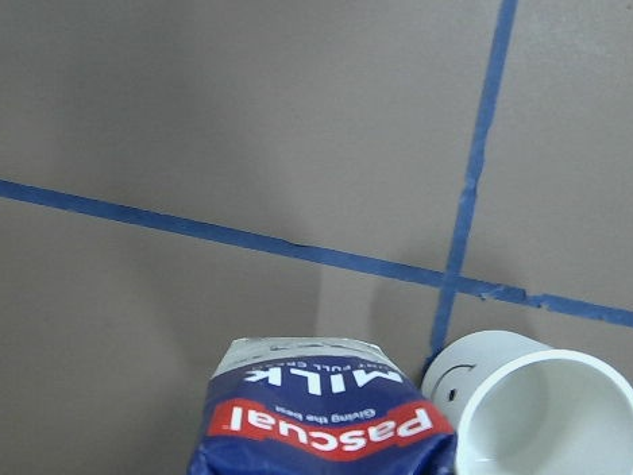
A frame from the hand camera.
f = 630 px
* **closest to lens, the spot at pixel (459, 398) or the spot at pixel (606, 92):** spot at pixel (459, 398)
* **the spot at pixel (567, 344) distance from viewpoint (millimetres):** 401
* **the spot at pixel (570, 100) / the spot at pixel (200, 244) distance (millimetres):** 243
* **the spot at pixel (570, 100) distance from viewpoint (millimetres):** 398
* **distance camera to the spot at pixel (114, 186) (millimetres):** 372
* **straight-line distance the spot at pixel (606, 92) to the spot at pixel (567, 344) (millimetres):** 158
